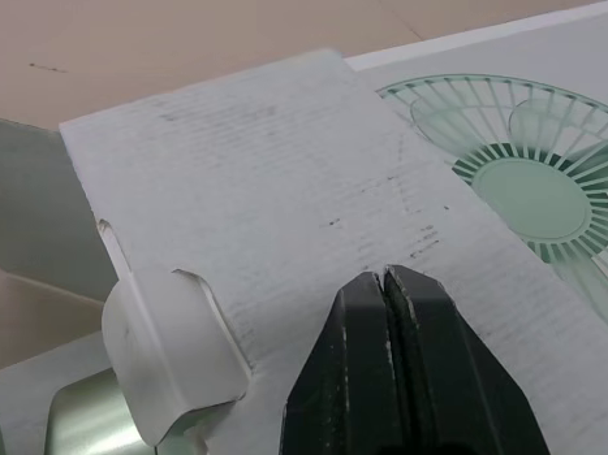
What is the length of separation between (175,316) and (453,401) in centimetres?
5.4

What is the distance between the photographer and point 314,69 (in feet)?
0.50

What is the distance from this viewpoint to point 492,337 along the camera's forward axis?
99mm

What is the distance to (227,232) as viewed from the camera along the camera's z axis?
113mm

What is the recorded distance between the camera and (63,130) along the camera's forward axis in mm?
132

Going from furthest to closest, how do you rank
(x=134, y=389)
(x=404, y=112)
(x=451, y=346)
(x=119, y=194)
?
(x=404, y=112) → (x=119, y=194) → (x=134, y=389) → (x=451, y=346)

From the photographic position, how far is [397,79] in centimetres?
16.9

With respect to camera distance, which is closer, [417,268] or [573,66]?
[417,268]

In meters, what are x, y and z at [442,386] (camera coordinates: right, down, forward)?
(0.017, 0.020, 0.063)

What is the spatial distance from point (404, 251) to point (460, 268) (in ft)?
0.04

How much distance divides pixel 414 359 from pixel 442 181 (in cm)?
6.7

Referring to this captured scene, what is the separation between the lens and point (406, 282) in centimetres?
9.0

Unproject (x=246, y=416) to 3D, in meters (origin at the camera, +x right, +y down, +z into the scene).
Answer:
(-0.010, 0.032, 0.088)

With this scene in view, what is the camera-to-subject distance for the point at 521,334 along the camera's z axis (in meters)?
0.10

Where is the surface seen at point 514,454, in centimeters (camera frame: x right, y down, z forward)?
(2.5, 2.7, 5.8)

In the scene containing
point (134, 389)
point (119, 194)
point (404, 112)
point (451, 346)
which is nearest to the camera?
point (451, 346)

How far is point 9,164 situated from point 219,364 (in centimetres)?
10.4

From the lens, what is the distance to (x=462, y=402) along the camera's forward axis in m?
0.06

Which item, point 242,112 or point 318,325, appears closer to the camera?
point 318,325

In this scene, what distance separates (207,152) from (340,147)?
33 mm

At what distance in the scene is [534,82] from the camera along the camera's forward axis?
0.17m

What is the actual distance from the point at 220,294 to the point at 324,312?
0.02 meters

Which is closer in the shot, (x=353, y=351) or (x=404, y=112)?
(x=353, y=351)
